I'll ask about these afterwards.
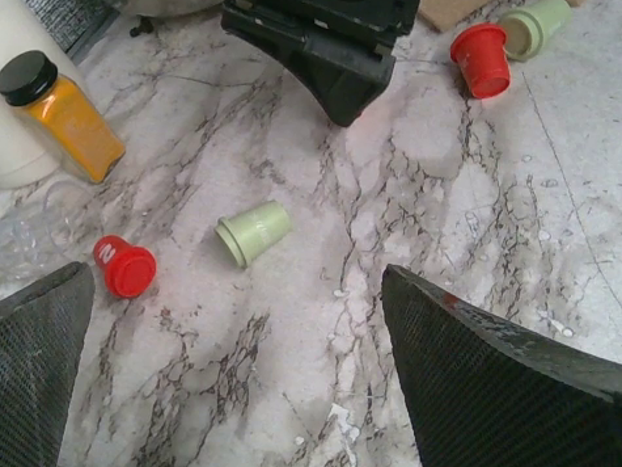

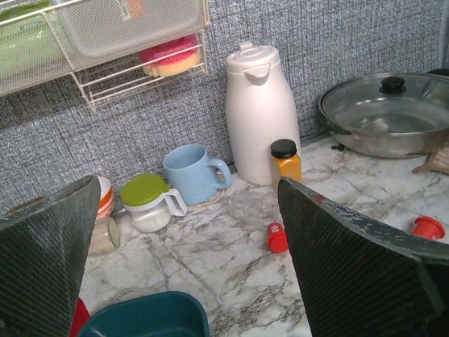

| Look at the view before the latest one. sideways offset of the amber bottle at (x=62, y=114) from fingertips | Left by 4.9 in |
